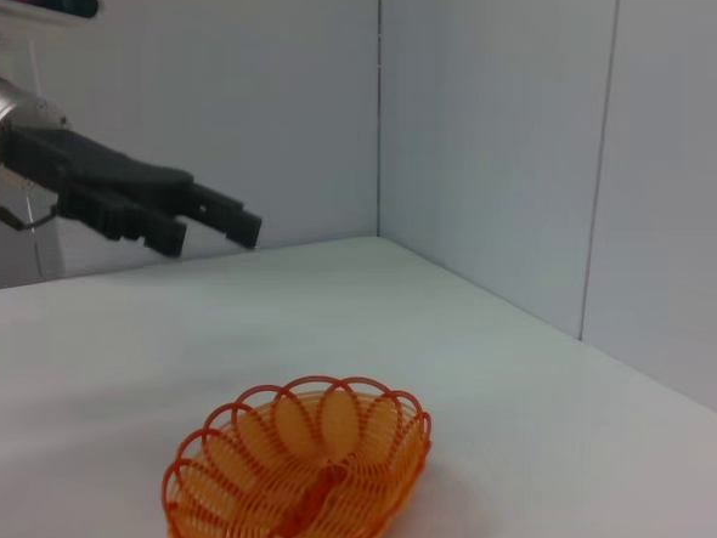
Which is further off, the point at (x=665, y=164) or the basket at (x=376, y=442)? Answer: point at (x=665, y=164)
distance camera the point at (x=152, y=347)
Report lengths in m. Digits only. Answer: 0.645
Hey, which is nearer the camera, the point at (x=628, y=487) or the point at (x=574, y=239)? Answer: point at (x=628, y=487)
Looking at this photo, what's the depth of the point at (x=529, y=209)? Report lengths in m. Digits only. Answer: 0.683
From where this photo was taken, how far away is the point at (x=198, y=17)? Report lengths in m. Digits only. Answer: 0.807
please estimate depth for the point at (x=445, y=534)
Report lengths in m. Digits only. Answer: 0.404
Say how far the point at (x=152, y=347) is from the basket at (x=376, y=442). Report lengths in m. Digits only. Answer: 0.282
